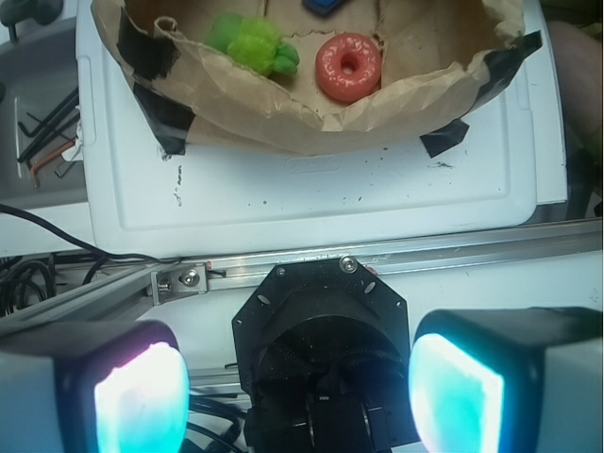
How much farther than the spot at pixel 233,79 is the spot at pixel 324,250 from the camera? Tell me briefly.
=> Close to 12.8 cm.
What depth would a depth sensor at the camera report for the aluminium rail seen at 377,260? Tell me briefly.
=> 27.4 cm or so.
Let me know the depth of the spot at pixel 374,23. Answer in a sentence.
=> The depth is 25.2 cm.
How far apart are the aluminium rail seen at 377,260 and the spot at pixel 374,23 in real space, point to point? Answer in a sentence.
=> I'd say 20.3 cm.
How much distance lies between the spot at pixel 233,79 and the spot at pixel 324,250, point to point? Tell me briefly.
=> Around 16.6 cm.
